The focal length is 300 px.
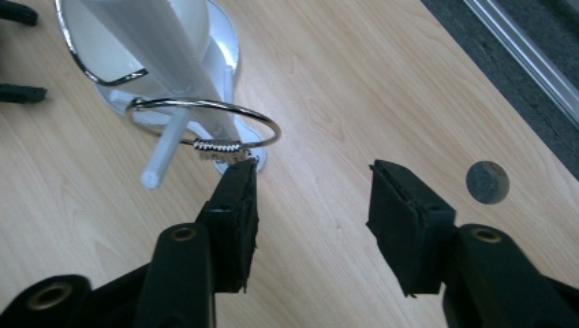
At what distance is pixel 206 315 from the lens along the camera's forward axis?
0.049 meters

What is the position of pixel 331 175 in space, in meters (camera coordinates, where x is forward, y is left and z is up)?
(0.328, -0.047, -0.013)

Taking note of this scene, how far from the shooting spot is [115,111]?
333 millimetres

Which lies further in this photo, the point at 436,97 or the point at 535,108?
the point at 535,108

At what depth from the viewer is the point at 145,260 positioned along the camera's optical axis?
0.307 meters

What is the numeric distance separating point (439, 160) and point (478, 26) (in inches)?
38.66

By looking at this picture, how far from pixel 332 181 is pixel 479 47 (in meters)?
1.024

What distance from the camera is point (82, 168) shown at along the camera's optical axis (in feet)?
1.052

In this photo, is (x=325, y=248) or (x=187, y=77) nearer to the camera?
(x=187, y=77)

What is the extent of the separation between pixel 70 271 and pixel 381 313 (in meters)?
0.326

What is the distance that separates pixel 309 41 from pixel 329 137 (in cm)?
11.8

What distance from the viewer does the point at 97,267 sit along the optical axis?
30.4 centimetres

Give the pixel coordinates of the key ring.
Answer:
[205,123]

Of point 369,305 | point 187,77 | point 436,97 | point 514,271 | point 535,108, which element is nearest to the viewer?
point 514,271

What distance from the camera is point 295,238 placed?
319 mm

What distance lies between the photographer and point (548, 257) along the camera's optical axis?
12.81 inches

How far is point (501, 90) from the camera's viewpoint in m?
1.001

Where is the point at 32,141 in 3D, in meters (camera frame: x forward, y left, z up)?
(0.324, 0.282, 0.024)
